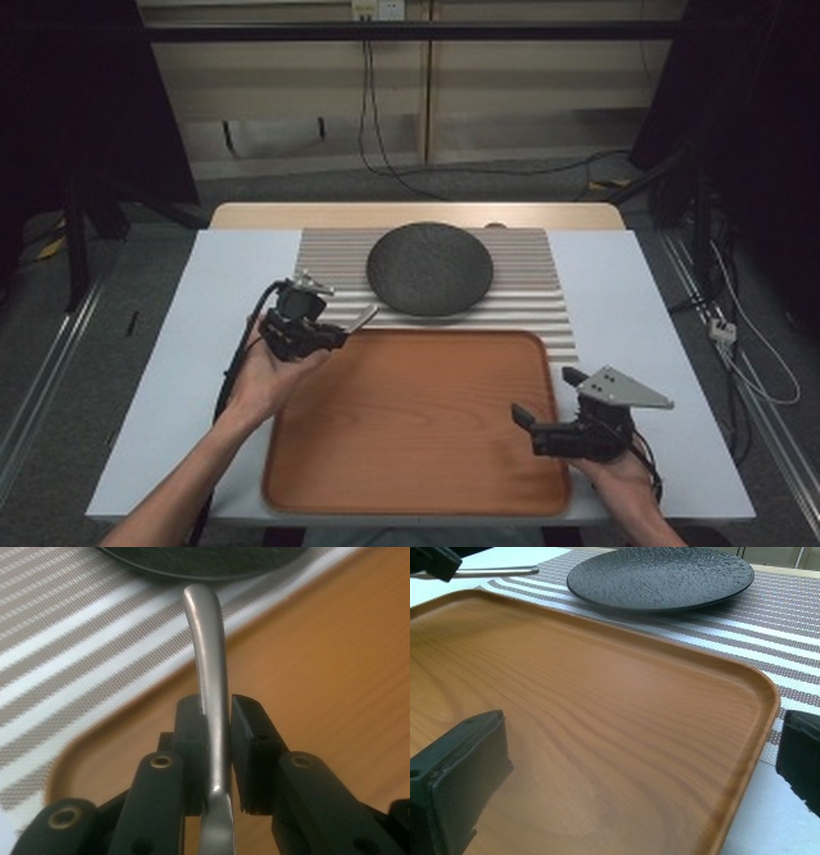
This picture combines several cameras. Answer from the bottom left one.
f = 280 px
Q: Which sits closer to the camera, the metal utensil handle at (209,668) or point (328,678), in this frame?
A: the metal utensil handle at (209,668)
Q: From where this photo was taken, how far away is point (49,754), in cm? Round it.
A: 15 centimeters
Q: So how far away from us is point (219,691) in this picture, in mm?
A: 98 millimeters
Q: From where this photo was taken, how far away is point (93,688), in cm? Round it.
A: 17 centimeters
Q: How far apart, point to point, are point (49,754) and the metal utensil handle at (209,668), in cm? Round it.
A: 11 centimeters
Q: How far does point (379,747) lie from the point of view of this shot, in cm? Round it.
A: 17 centimeters
